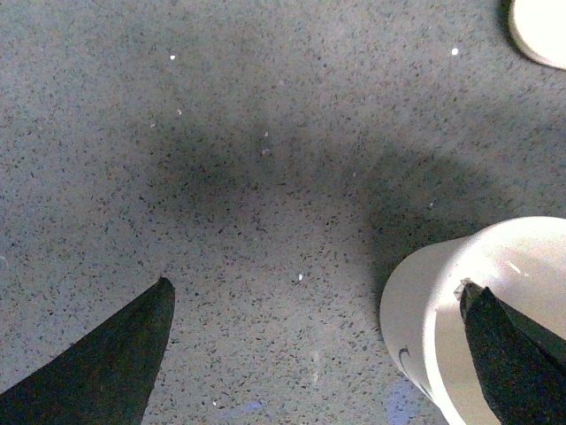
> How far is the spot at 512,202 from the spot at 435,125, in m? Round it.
0.07m
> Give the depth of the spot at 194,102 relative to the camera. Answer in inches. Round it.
9in
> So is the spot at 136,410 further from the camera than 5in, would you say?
No
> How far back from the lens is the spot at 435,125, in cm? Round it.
23cm
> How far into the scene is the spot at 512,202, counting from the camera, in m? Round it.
0.22m
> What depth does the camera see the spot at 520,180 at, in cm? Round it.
22cm
